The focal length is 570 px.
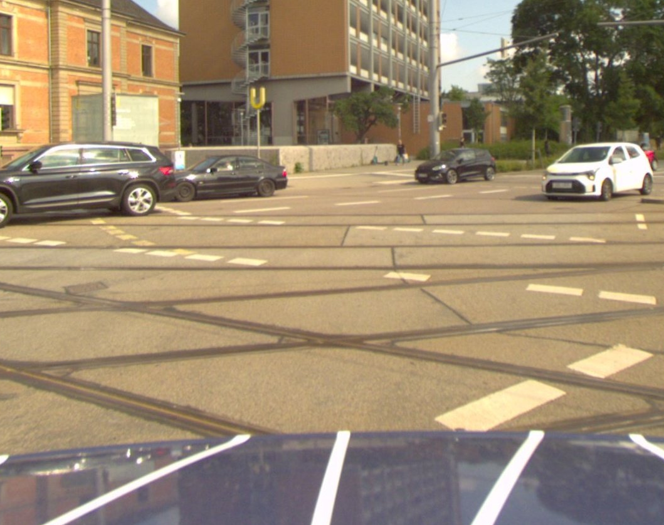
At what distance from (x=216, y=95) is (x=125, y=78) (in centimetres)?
1596

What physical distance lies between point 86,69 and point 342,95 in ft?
89.7

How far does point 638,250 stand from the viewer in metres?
8.12

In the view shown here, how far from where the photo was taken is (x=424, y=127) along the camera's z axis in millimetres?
50472

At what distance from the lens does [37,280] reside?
24.4 ft

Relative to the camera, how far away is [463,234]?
31.5 ft

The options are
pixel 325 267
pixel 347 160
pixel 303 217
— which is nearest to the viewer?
pixel 325 267

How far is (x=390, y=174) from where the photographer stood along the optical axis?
27.4 m

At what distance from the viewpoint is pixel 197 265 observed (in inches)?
319

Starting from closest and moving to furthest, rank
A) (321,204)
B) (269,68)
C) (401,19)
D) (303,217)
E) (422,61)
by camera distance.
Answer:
(303,217) → (321,204) → (269,68) → (401,19) → (422,61)

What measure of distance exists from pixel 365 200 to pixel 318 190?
6.11m

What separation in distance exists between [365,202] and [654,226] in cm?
809

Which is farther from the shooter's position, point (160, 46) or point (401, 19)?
point (401, 19)

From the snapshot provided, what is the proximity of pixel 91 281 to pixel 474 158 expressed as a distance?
17797 mm

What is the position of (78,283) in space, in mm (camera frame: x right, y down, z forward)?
(-3130, 217, 7344)

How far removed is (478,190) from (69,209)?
12.7 metres

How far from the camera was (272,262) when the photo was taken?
8.13 metres

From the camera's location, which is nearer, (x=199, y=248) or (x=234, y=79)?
(x=199, y=248)

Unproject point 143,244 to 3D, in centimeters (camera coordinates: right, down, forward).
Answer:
(-311, -32, 969)

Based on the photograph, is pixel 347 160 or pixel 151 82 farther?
pixel 151 82

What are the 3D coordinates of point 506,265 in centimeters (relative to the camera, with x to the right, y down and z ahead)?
(224, 2, 740)

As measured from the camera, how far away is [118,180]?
11986mm

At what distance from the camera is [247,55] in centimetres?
4996
